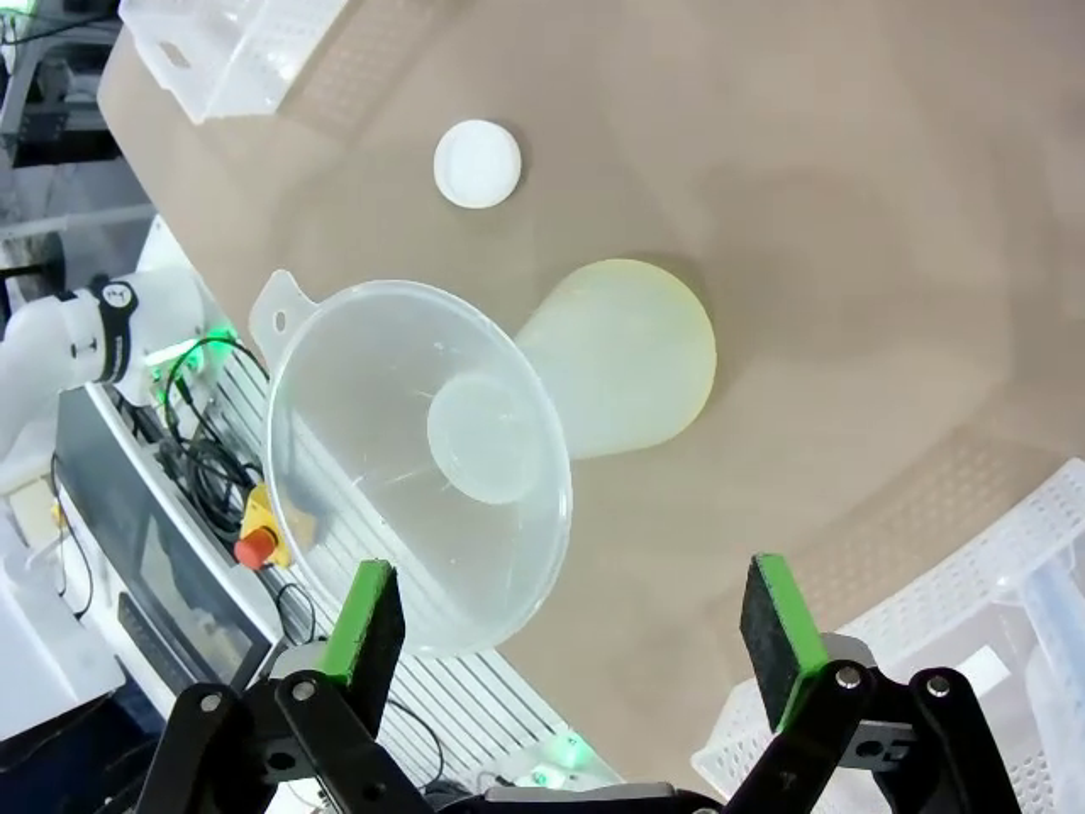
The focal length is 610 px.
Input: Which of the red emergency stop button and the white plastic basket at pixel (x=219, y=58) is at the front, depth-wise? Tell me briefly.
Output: The white plastic basket, by the look of it.
